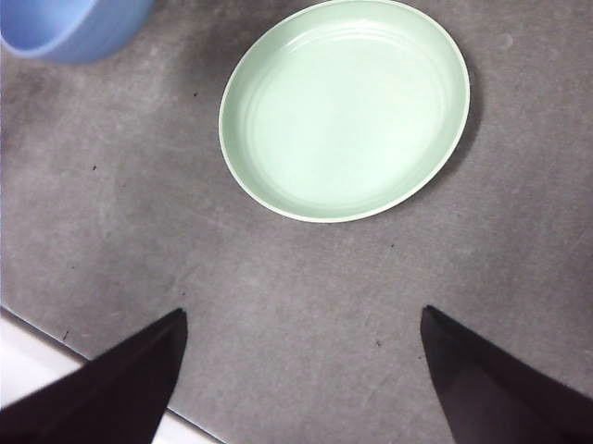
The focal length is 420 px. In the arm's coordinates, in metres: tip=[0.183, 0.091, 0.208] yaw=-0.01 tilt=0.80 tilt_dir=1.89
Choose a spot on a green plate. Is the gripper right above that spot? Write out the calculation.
Green plate: at (345, 106)
Going straight down, the gripper lands at: (387, 359)
Offset right in the picture ≈ -0.021 m
Offset up in the picture ≈ 0.207 m
Picture right, in the arm's axes = (cos(yaw), sin(yaw)) = (cos(-0.01), sin(-0.01)) = (1.000, -0.010)
Picture up, in the arm's axes = (-sin(yaw), cos(yaw)) = (0.010, 1.000)
Move = offset right × picture right + offset up × picture up = -0.021 × (1.000, -0.010) + 0.207 × (0.010, 1.000) = (-0.019, 0.207) m
Target = tip + move = (0.183, 0.091) + (-0.019, 0.207) = (0.164, 0.298) m
Distance to move = √((-0.019)² + 0.207²) = 0.208 m
Lined up (within 0.02 m)? 0.208 ≥ 0.02, so no
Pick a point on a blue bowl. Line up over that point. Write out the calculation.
Blue bowl: at (50, 23)
Going straight down, the gripper lands at: (387, 359)
Offset right in the picture ≈ -0.226 m
Offset up in the picture ≈ 0.243 m
Picture right, in the arm's axes = (cos(yaw), sin(yaw)) = (cos(-0.01), sin(-0.01)) = (1.000, -0.010)
Picture up, in the arm's axes = (-sin(yaw), cos(yaw)) = (0.010, 1.000)
Move = offset right × picture right + offset up × picture up = -0.226 × (1.000, -0.010) + 0.243 × (0.010, 1.000) = (-0.224, 0.245) m
Target = tip + move = (0.183, 0.091) + (-0.224, 0.245) = (-0.041, 0.336) m
Distance to move = √((-0.224)² + 0.245²) = 0.332 m
Already lined up (within 0.02 m)? 0.332 ≥ 0.02, so no
